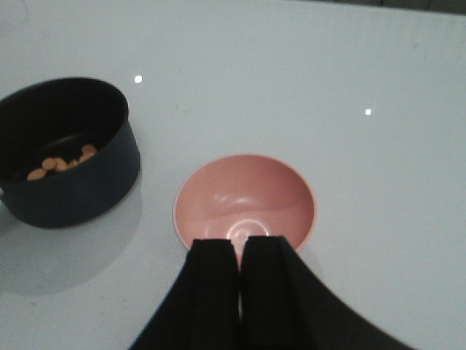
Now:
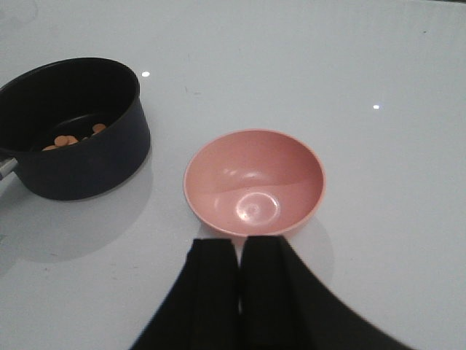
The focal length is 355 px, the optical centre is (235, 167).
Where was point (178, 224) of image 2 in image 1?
[167, 253]
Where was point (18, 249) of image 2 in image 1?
[4, 281]
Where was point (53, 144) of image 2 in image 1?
[41, 167]
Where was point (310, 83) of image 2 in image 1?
[301, 100]
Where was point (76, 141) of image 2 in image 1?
[64, 164]
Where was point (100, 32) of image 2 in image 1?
[89, 47]
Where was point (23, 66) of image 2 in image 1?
[11, 84]
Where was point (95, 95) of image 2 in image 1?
[84, 115]
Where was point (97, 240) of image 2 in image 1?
[84, 271]
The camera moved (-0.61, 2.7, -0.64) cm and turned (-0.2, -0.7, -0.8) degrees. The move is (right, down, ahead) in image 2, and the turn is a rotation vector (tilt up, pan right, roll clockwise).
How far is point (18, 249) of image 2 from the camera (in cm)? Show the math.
In image 1: (4, 281)
Lens distortion: small
With the camera's turn undone = (4, 281) rotated by (0.2, 0.7, 0.8) degrees = (9, 276)
Disparity in y = 276 - 249 = 27 px
Pixels from centre = 276 - 167 = 109 px
Depth = (focal length * move down - pixels from centre * move ahead) / disparity = (355 * 2.7 - 109 * (-0.64)) / 27 = (958.5 - (-69.76)) / 27 = 1028.26 / 27 = 38.1 cm
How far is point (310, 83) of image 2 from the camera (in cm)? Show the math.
In image 1: (301, 100)
Lens distortion: small
With the camera's turn undone = (301, 100) rotated by (0.2, 0.7, 0.8) degrees = (306, 100)
Disparity in y = 100 - 83 = 17 px
Pixels from centre = 100 - 167 = -67 px
Depth = (focal length * move down - pixels from centre * move ahead) / disparity = (355 * 2.7 - (-67) * (-0.64)) / 17 = (958.5 - 42.88) / 17 = 915.62 / 17 = 53.9 cm
